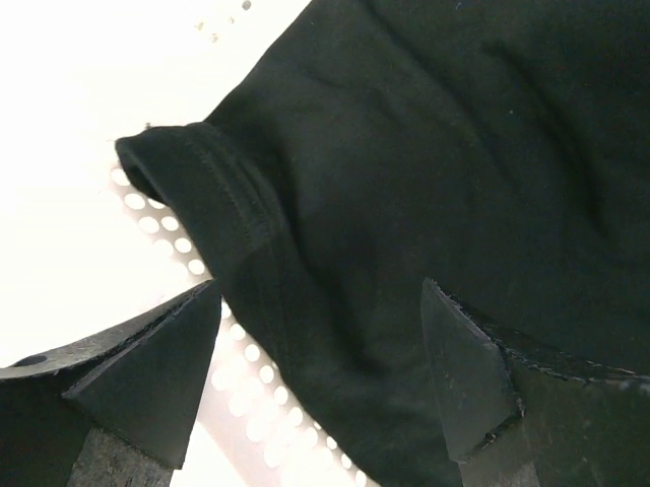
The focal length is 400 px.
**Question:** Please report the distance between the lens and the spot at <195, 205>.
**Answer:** 0.150 m.

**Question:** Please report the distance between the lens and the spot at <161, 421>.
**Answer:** 0.099 m.

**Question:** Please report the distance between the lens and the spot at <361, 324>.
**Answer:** 0.182 m.

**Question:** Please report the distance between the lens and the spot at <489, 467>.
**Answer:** 0.083 m.

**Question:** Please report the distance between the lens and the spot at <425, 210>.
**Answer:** 0.174 m.

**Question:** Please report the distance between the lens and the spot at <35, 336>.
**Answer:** 0.239 m.

